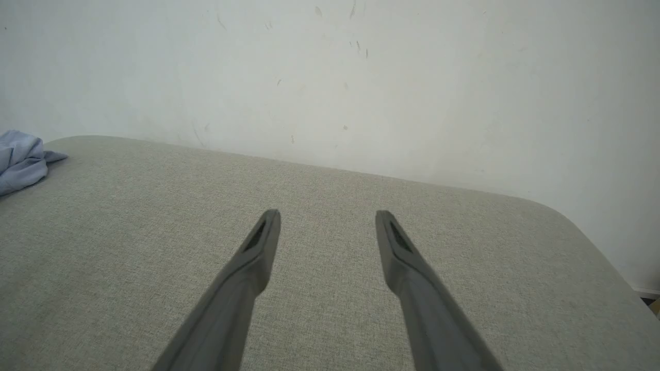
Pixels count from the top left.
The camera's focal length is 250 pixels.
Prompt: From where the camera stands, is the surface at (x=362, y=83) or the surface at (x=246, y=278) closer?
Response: The surface at (x=246, y=278).

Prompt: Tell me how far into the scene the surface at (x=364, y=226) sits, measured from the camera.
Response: 33.7 cm.

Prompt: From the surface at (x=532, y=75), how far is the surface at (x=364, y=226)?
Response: 42.0 cm.

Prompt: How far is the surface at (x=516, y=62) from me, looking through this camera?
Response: 43.9 cm.

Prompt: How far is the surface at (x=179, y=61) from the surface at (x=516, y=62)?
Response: 68.1 cm.

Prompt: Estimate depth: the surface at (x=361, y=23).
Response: 45.7 cm.

